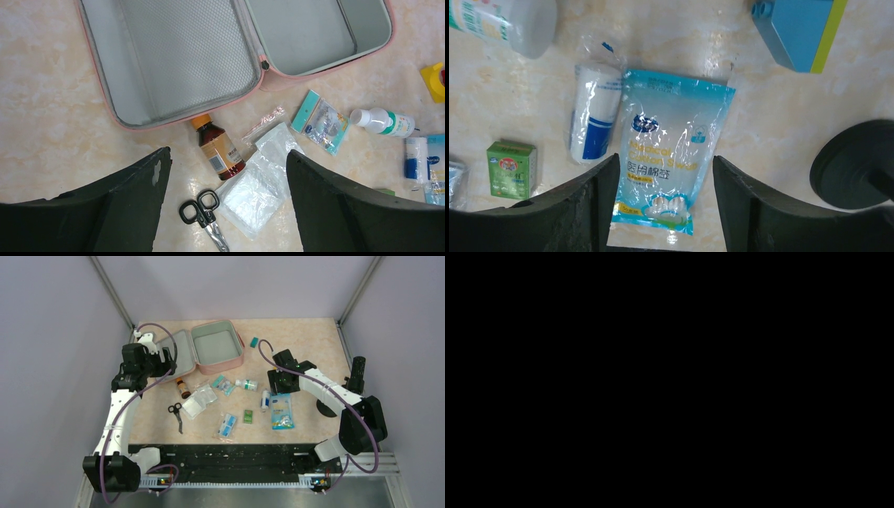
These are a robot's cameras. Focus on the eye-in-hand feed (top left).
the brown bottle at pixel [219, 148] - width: 4.2 cm
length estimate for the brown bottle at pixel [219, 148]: 9.8 cm
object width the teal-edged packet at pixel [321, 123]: 9.3 cm
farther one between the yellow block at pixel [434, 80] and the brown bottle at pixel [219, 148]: The yellow block
